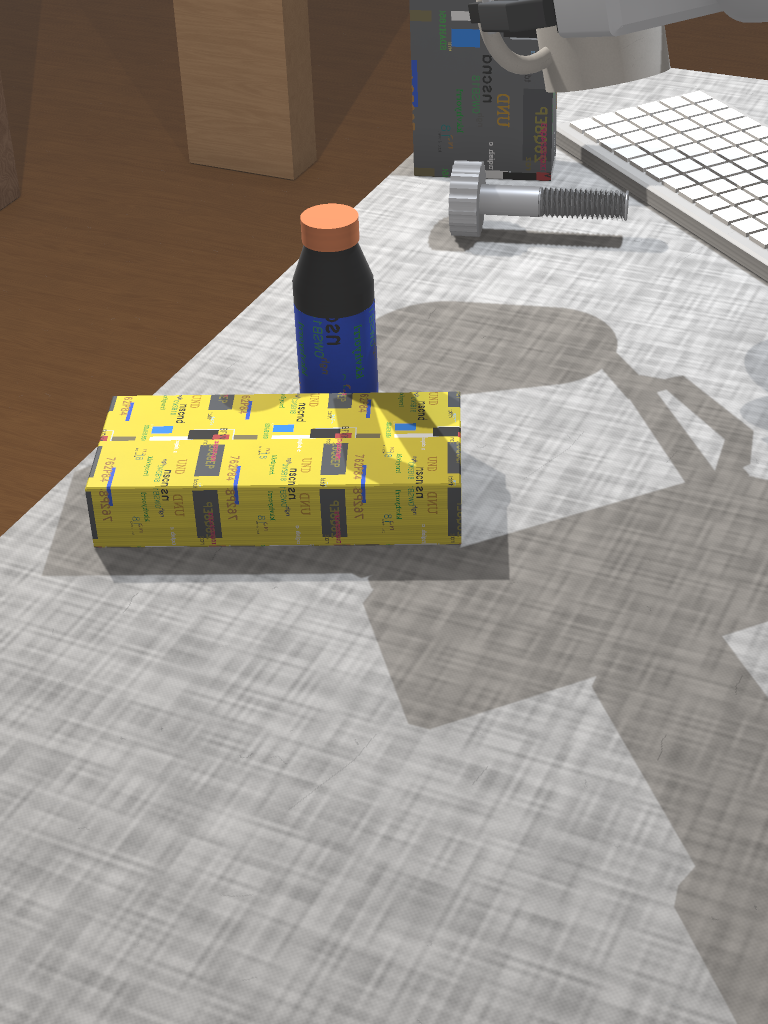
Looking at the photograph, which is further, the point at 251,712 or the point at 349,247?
the point at 349,247

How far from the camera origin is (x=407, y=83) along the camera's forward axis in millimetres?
3189

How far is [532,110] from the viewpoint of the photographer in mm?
1207

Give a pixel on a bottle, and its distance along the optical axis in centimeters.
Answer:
[334,305], 93.3 centimeters

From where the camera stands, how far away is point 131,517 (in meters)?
0.886

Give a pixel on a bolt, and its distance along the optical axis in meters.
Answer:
(519, 200), 1.146 meters

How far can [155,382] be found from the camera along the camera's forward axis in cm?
236.1

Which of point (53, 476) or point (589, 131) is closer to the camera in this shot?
point (589, 131)

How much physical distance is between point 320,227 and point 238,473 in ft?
0.447

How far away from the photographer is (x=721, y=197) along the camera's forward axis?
1168 millimetres

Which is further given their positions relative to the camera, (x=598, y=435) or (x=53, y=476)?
(x=53, y=476)

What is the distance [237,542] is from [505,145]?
452 mm

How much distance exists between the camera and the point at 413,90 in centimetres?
121.3

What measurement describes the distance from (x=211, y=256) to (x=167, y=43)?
90.8 cm

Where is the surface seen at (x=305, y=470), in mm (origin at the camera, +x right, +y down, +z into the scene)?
(-38, -20, 882)

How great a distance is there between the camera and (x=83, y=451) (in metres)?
2.228

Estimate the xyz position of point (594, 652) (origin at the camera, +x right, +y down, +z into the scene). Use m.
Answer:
(0.095, 0.064, 0.817)

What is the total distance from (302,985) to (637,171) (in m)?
0.706

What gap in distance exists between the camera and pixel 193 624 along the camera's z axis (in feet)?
2.770
